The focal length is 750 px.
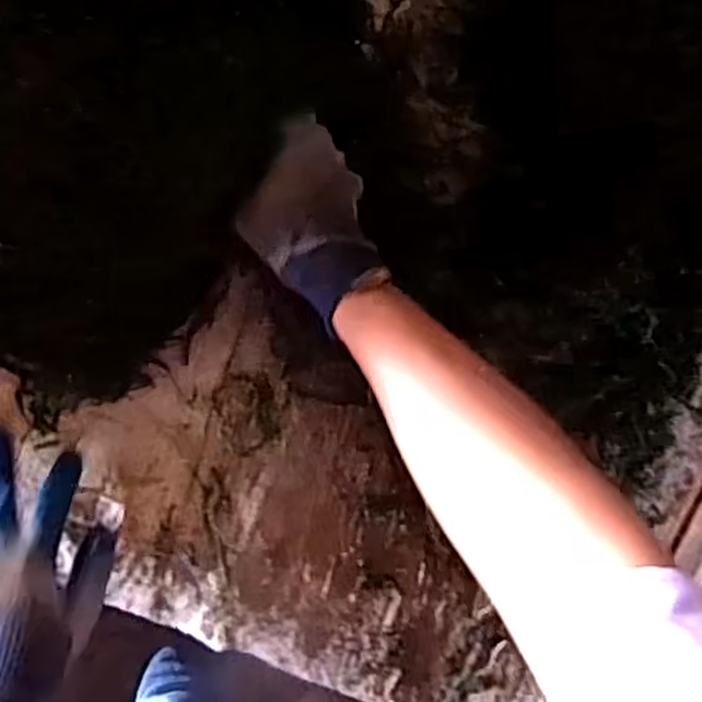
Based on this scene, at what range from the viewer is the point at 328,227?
52.2 cm

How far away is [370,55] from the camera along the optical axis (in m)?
0.597

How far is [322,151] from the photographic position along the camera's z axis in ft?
1.699

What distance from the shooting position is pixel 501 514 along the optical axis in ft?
1.361

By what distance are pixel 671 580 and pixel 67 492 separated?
14.92 inches

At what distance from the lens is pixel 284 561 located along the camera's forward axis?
603 millimetres

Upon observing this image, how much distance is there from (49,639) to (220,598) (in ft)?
0.475

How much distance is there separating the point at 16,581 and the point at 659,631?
359 mm

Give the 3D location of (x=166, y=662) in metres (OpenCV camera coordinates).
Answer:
(-0.233, 0.368, 0.958)

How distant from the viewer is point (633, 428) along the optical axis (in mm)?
676

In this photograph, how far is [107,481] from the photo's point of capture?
0.560 metres

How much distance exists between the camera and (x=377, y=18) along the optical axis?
596 mm

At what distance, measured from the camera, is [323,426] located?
2.015 feet

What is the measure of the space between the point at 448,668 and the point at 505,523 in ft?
0.907

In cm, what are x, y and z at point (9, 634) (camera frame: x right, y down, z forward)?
(-20.9, 16.6, 46.0)

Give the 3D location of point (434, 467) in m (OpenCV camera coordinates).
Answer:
(0.042, 0.060, 0.441)

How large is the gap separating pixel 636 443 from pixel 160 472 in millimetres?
393
